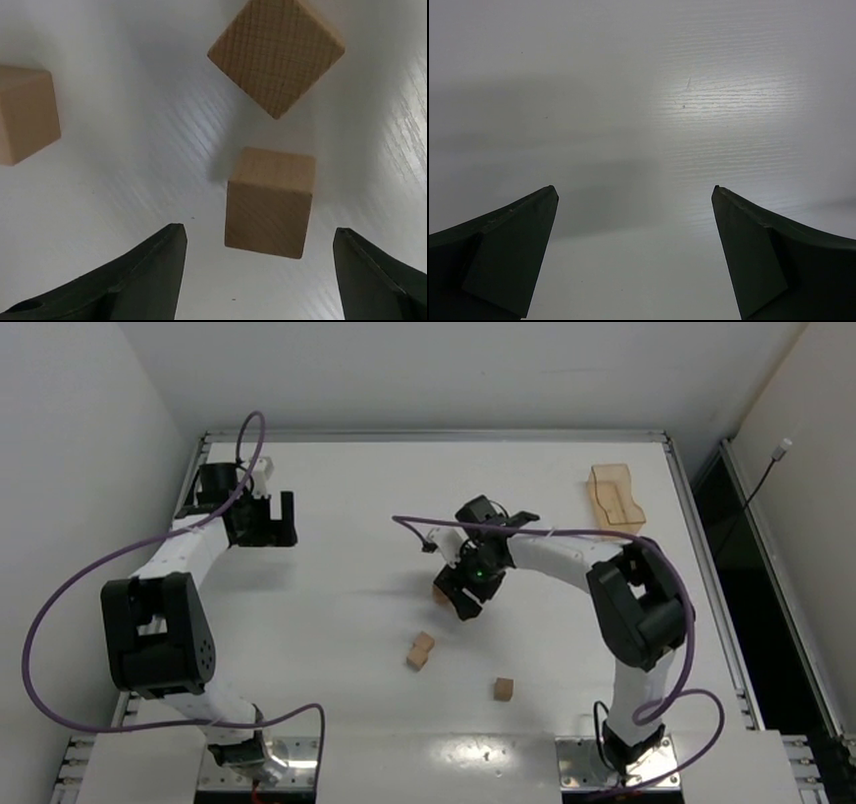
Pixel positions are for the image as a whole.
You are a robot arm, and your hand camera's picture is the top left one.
[request] L/R offset to the small light-brown wooden cube at (268,202) from the tips?
[reply] right: 0.2 inches
